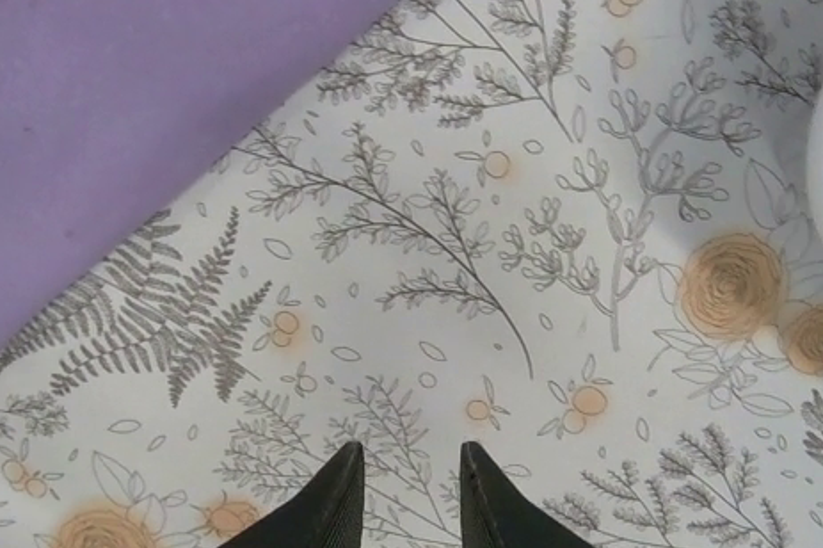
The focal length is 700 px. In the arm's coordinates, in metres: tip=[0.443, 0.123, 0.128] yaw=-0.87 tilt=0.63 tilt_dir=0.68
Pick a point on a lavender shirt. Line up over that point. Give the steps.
Lavender shirt: at (47, 82)
Spot straight below the gripper: (410, 347)
Gap right in the picture: about -0.122 m
Gap up in the picture: about 0.093 m
Picture right, in the arm's axes = (cos(yaw), sin(yaw)) = (cos(-0.87), sin(-0.87)) = (0.645, -0.764)
Picture up, in the arm's axes = (-sin(yaw), cos(yaw)) = (0.764, 0.645)
Move = gap right * picture right + gap up * picture up = -0.122 * (0.645, -0.764) + 0.093 * (0.764, 0.645) = (-0.008, 0.153) m
New position = tip + move = (0.443, 0.123) + (-0.008, 0.153) = (0.435, 0.276) m
Length of the move = sqrt((-0.008)^2 + 0.153^2) = 0.153 m
Already lined up (within 0.02 m)? 0.153 >= 0.02, so no
